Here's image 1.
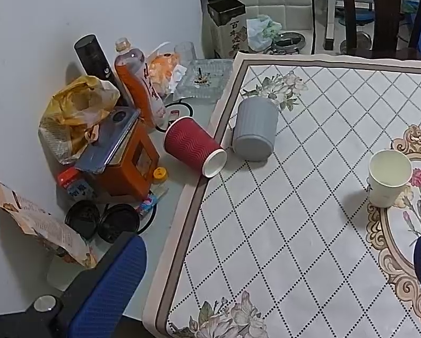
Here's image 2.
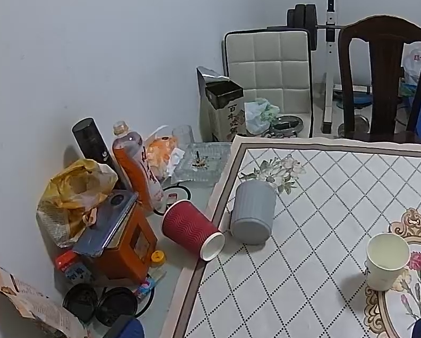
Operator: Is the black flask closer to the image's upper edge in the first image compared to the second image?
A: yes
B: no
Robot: A
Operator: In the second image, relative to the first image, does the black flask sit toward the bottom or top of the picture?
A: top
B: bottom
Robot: B
